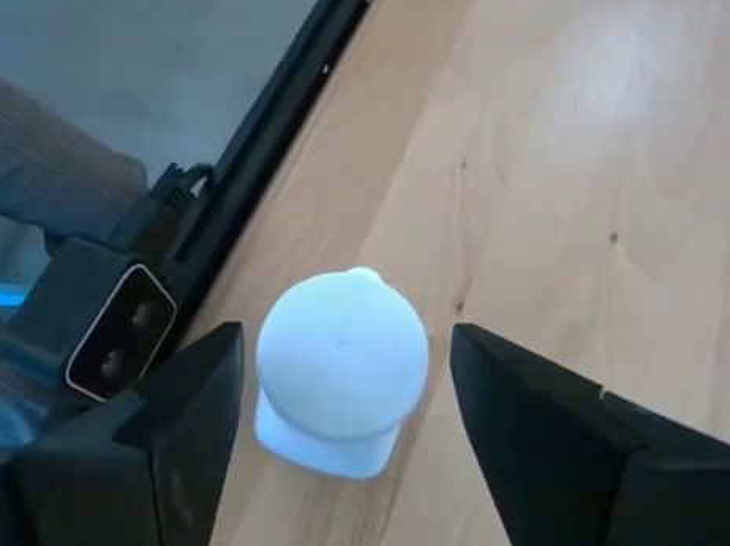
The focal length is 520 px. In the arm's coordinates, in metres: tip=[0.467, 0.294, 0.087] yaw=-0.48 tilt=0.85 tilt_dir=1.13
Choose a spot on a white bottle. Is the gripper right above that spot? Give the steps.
White bottle: pixel (342, 346)
Spot straight below the gripper: (348, 368)
Offset right in the picture ≈ -0.001 m
Offset up in the picture ≈ 0.005 m
Picture right, in the arm's axes = (cos(yaw), sin(yaw)) = (cos(-0.48), sin(-0.48)) = (0.887, -0.462)
Picture up, in the arm's axes = (-sin(yaw), cos(yaw)) = (0.462, 0.887)
Move = offset right * picture right + offset up * picture up = -0.001 * (0.887, -0.462) + 0.005 * (0.462, 0.887) = (0.001, 0.005) m
Target = tip + move = (0.467, 0.294) + (0.001, 0.005) = (0.468, 0.299) m
Distance to move = sqrt(0.001^2 + 0.005^2) = 0.005 m
Lined up (within 0.02 m)? 0.005 < 0.02, so yes
